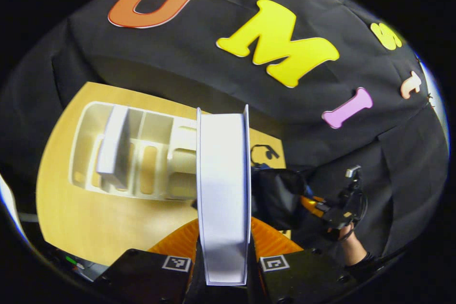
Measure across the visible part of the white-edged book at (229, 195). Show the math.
Physical size: about 3.7 cm
Edges: (197, 196), (250, 195)
Apparent size = sqrt((250 - 197)^2 + (196 - 195)^2) = 53 px
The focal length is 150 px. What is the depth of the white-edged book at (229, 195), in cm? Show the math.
Depth = focal length * physical size / apparent size = 150 * 3.7 / 53 = 10.5 cm
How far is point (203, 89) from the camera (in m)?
0.537
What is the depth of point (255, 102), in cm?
59.6
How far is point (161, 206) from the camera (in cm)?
45.3
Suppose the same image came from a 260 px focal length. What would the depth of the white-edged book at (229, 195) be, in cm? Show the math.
Depth = focal length * physical size / apparent size = 260 * 3.7 / 53 = 18.2 cm
